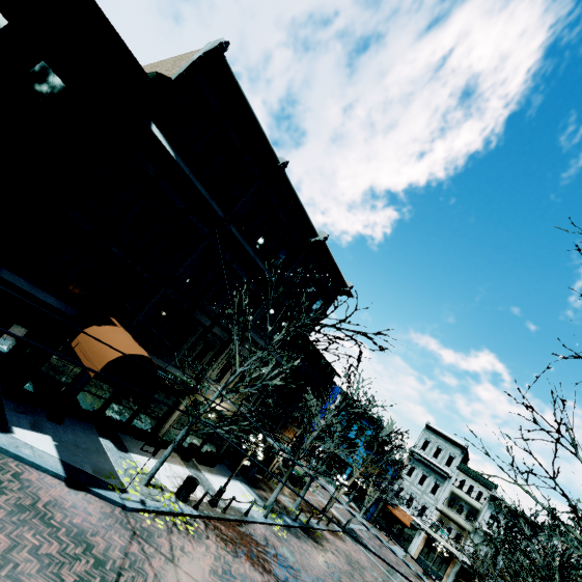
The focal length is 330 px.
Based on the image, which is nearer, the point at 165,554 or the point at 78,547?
the point at 78,547

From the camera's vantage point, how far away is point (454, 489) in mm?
38545

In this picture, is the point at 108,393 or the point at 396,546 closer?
the point at 108,393

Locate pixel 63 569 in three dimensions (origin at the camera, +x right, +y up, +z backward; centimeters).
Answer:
(-512, -627, -727)

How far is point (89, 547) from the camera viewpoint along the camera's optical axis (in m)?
8.30

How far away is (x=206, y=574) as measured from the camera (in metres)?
10.4

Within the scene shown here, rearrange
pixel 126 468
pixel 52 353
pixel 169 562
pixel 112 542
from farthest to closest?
1. pixel 126 468
2. pixel 169 562
3. pixel 112 542
4. pixel 52 353

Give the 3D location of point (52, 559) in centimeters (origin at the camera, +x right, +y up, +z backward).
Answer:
(-539, -608, -730)

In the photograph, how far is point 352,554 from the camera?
909 inches

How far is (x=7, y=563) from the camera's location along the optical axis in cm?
657

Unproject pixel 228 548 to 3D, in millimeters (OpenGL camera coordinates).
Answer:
(-2450, -10149, -12719)

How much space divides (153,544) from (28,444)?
193 inches

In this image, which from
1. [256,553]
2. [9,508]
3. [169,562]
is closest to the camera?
[9,508]

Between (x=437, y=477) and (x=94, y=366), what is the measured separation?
43800 mm

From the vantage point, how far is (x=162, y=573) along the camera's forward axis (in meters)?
9.16

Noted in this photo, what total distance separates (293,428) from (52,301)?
1926cm

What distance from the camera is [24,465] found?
9380 mm

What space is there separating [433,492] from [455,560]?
6645mm

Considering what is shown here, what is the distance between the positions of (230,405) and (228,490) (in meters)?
4.48

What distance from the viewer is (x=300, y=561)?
632 inches

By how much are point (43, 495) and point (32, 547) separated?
183cm

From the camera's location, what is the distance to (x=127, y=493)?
11219 millimetres
